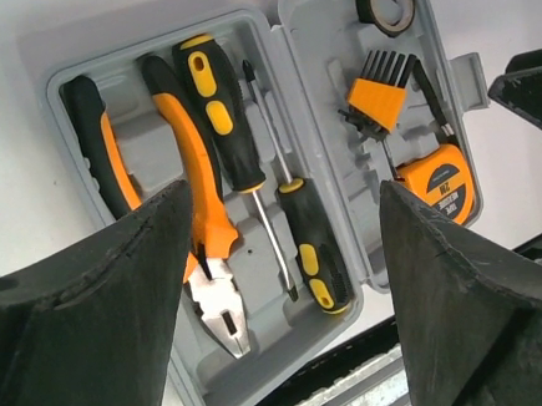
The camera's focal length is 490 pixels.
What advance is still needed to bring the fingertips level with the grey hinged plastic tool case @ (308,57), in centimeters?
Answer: 13.7
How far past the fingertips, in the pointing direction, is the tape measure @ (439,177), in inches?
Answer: 4.2
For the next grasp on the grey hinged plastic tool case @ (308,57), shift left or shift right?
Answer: right
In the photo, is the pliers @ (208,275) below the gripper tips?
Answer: yes
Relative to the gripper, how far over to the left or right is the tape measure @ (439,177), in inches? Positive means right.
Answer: 4.1
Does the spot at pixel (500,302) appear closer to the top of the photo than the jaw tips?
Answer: no
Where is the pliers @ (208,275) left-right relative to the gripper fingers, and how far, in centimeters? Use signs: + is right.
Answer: -3.9
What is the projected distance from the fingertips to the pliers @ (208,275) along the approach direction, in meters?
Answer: 0.021
